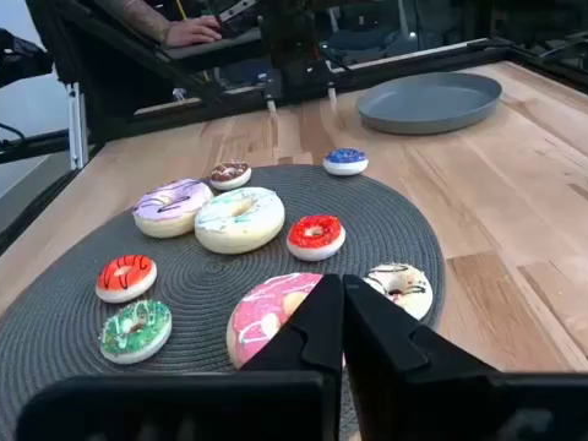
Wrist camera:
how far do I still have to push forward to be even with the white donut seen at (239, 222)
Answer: 230 millimetres from the fingertips.
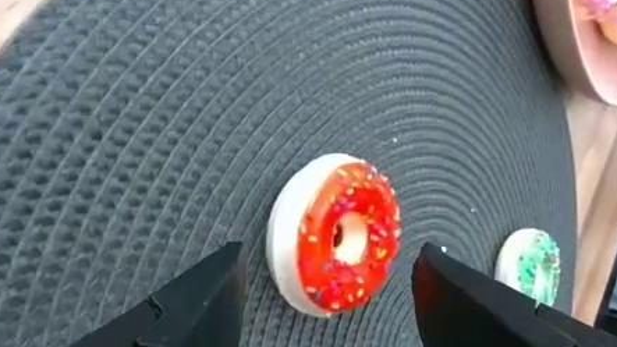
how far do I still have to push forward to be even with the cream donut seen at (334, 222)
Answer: 25 millimetres from the fingertips.
